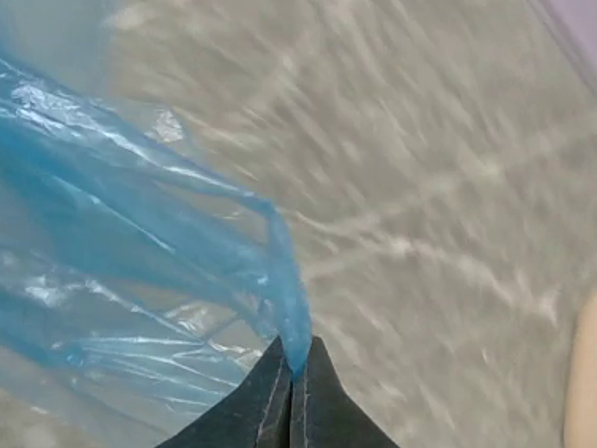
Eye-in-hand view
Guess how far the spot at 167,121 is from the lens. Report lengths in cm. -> 39.5 centimeters
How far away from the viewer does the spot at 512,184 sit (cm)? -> 49.1 centimeters
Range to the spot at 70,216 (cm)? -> 34.2 centimeters
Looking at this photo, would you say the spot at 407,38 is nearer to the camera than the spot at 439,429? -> nope
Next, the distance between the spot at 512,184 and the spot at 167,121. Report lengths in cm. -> 27.1 centimeters
